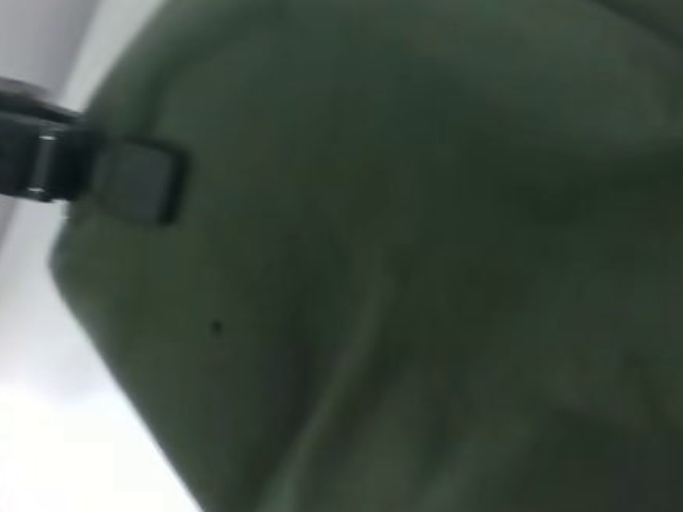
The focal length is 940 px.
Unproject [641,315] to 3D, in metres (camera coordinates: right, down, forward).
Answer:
(0.072, 0.014, 0.229)

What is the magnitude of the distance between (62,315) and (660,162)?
0.391 metres

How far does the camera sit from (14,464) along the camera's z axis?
0.526m

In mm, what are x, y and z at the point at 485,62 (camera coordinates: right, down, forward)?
(42, -56, 273)

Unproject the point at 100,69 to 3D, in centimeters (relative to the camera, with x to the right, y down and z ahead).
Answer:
(-16.0, -12.4, 62.0)

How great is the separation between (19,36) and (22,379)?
0.267m

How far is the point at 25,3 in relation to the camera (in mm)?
672

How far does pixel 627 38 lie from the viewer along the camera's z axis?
0.254 meters

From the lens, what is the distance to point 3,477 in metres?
0.532

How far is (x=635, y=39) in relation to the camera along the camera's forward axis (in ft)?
0.829

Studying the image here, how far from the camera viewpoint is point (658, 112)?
237mm

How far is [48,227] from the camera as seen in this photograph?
1.957ft

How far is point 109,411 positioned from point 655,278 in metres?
0.304

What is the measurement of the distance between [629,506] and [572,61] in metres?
0.117

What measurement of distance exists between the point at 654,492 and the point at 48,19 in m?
0.595

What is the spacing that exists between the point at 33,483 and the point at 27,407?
0.176 ft

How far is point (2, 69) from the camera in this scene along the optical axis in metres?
0.674

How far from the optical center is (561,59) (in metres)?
0.259
